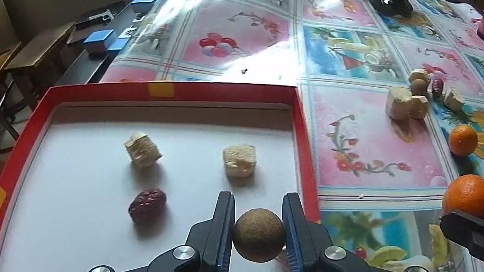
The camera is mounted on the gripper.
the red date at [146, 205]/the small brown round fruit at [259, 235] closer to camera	The small brown round fruit
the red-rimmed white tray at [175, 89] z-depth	10 inches
